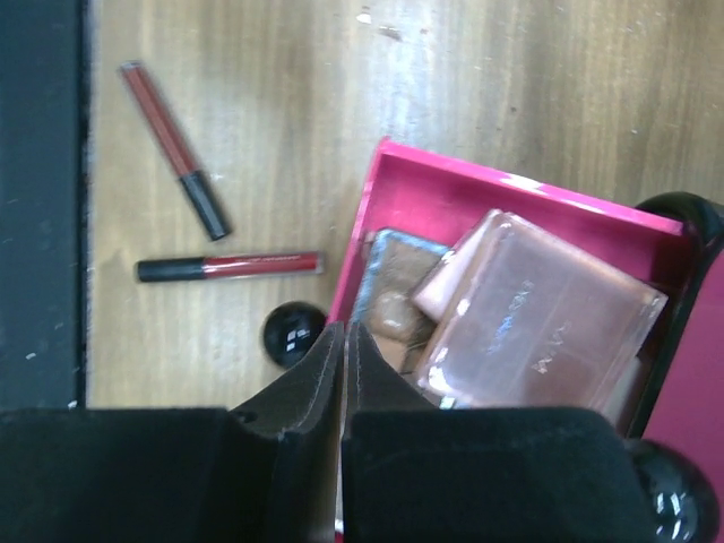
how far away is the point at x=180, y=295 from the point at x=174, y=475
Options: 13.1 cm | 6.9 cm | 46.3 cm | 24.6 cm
24.6 cm
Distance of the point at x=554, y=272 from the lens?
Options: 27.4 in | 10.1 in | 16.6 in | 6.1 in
6.1 in
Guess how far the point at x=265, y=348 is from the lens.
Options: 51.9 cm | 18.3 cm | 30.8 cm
18.3 cm
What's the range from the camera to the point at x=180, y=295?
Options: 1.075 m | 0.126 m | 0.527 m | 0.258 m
0.258 m
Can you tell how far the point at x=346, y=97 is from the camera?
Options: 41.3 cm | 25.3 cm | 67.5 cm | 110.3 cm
25.3 cm
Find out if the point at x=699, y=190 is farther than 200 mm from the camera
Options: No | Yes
Yes
